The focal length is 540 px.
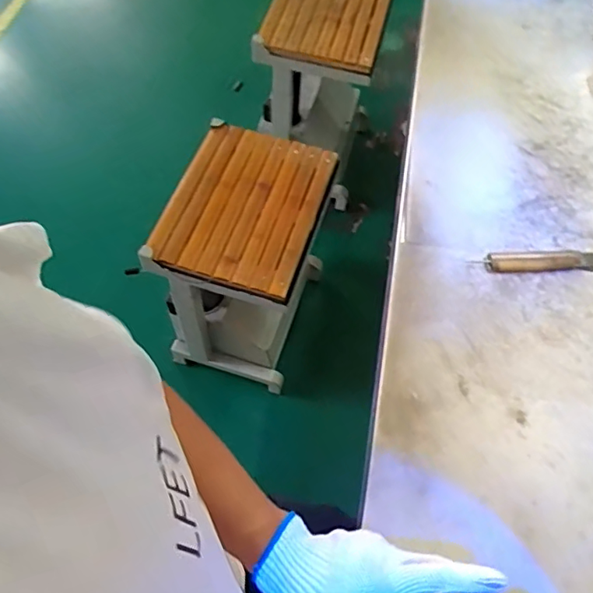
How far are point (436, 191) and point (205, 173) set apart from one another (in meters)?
0.50

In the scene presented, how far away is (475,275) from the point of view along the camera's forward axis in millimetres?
686

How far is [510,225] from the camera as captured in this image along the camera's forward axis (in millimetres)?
731

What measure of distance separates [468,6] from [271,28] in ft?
1.69

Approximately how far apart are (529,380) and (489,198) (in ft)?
0.87

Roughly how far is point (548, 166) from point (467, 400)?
39.7 centimetres

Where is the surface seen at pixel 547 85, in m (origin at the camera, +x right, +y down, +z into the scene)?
(0.404, -0.340, 0.876)

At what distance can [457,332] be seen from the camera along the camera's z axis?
644mm

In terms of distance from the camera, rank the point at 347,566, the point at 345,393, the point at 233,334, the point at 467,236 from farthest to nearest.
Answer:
the point at 345,393, the point at 233,334, the point at 467,236, the point at 347,566

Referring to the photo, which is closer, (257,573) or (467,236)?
(257,573)

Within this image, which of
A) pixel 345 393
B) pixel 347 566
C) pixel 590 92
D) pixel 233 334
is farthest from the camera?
pixel 345 393

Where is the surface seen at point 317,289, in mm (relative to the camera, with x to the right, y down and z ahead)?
(59, -21, 1566)

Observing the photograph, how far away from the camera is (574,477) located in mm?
571

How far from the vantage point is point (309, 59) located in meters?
1.27

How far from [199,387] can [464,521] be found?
37.69 inches

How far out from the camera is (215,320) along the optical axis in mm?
1212

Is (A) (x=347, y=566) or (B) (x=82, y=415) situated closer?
(B) (x=82, y=415)

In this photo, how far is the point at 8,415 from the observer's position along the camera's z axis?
0.25 metres

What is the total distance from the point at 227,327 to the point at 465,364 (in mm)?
695

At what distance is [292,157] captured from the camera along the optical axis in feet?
3.60

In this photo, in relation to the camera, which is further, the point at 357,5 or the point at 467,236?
the point at 357,5

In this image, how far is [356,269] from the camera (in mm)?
1564

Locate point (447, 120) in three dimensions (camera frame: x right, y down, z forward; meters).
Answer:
(0.226, -0.264, 0.816)
